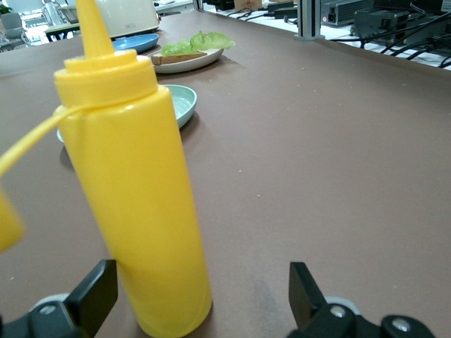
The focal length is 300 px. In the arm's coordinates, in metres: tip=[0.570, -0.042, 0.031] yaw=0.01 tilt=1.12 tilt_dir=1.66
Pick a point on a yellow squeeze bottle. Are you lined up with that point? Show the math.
Yellow squeeze bottle: at (136, 205)
Where the gripper would land if it went straight down: (206, 267)
Gap right in the picture ≈ -0.012 m
Gap up in the picture ≈ -0.021 m (measured parallel to the ground, though from here the point appears above the landing spot)
Picture right, in the arm's axes = (cos(yaw), sin(yaw)) = (cos(0.01), sin(0.01)) = (1.000, 0.010)
Picture up, in the arm's axes = (-sin(yaw), cos(yaw)) = (-0.010, 1.000)
Move = gap right × picture right + gap up × picture up = -0.012 × (1.000, 0.010) + (-0.021) × (-0.010, 1.000) = (-0.012, -0.021) m
Goal = tip + move = (0.570, -0.042) + (-0.012, -0.021) = (0.558, -0.063) m
Length of the move = √((-0.012)² + (-0.021)²) = 0.024 m
Lined up (within 0.02 m)? 0.024 ≥ 0.02, so no
